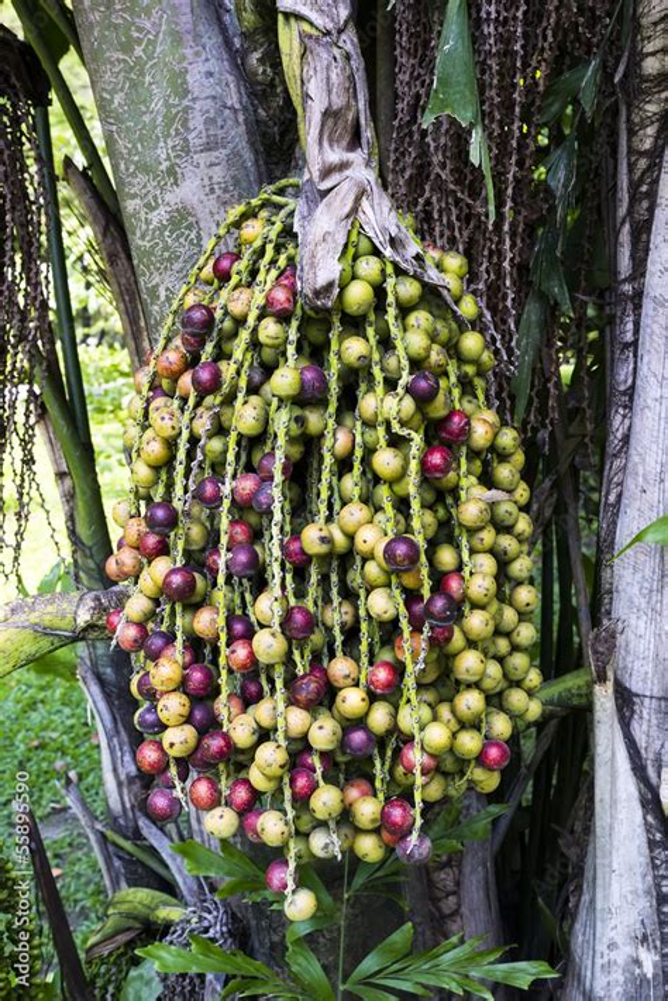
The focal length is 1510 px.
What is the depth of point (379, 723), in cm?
90.5
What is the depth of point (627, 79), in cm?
109.3
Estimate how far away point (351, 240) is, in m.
0.913
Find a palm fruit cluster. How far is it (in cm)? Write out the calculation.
Pixel: (322, 551)
Opposite edges: (282, 185), (310, 912)
Span in the image = √((310 - 282)² + (912 - 185)²) = 728 px
Real span ≈ 44.6 cm
Distance from the camera = focal length · real span / span in the image = 1510 · 44.6 / 728 = 92.5 cm
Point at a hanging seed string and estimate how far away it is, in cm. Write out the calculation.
Pixel: (396, 585)
Opposite edges: (388, 272), (413, 843)
Span in the image = √((413 - 388)² + (843 - 272)²) = 572 px
Real span ≈ 33.4 cm
Distance from the camera = focal length · real span / span in the image = 1510 · 33.4 / 572 = 88.2 cm
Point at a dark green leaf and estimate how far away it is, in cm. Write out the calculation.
Pixel: (529, 347)
Opposite edges: (517, 423), (537, 289)
Span in the image = √((537 - 517)² + (423 - 289)²) = 135 px
Real span ≈ 10.6 cm
Distance from the camera = focal length · real span / span in the image = 1510 · 10.6 / 135 = 118.6 cm
